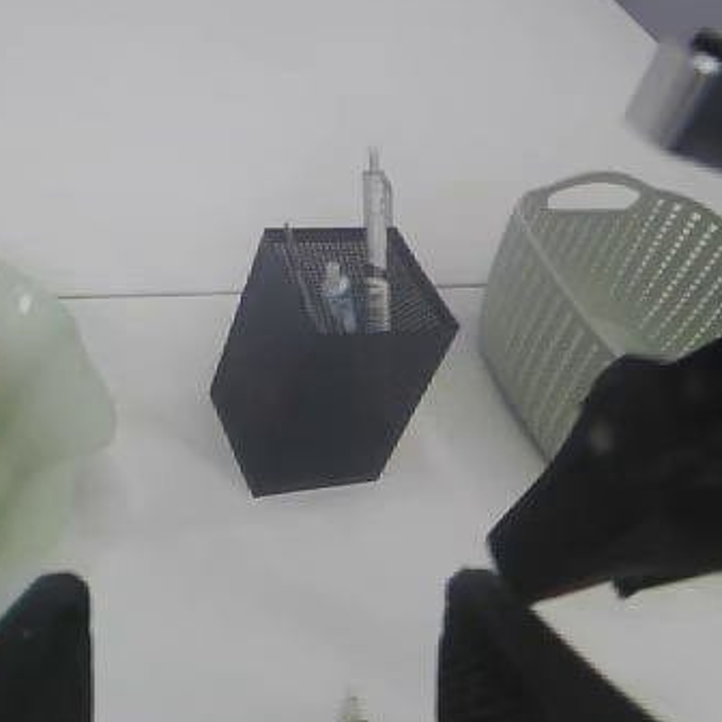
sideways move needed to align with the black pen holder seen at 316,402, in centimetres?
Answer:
2.5 cm to the right
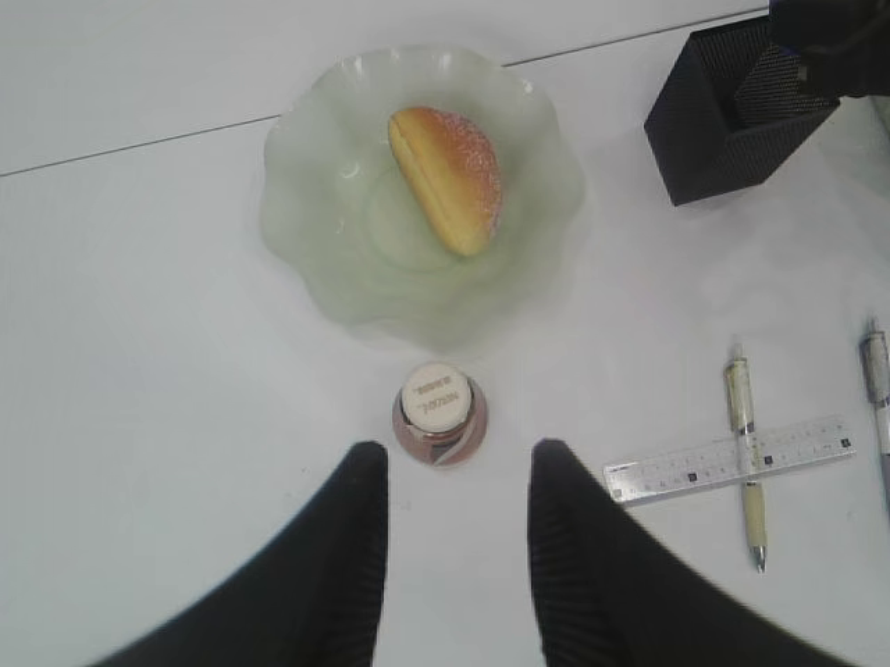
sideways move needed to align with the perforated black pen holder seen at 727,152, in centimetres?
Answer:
17.1 cm to the right
